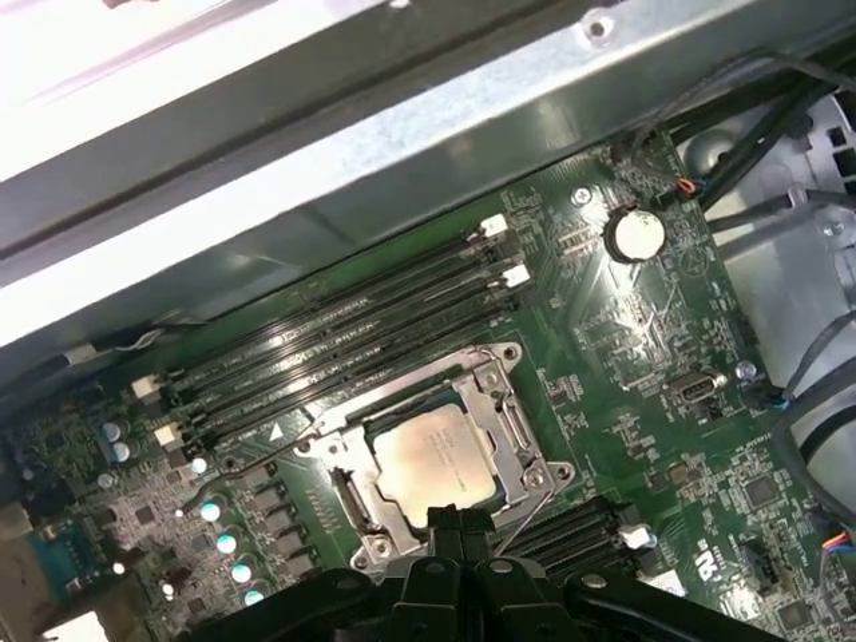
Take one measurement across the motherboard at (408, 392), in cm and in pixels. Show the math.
Physical span ≈ 29.4 cm
Edges: (67, 392), (756, 392)
Span in pixels = 756 - 67 = 689 px
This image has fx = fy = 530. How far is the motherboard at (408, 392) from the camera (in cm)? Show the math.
Depth = focal length × physical span / span in pixels = 530 × 29.4 / 689 = 22.6 cm
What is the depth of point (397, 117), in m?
0.069
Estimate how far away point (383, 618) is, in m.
0.105
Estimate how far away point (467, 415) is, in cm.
21.8
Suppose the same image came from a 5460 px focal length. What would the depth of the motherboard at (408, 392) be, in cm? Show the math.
Depth = focal length × physical span / span in pixels = 5460 × 29.4 / 689 = 233.0 cm
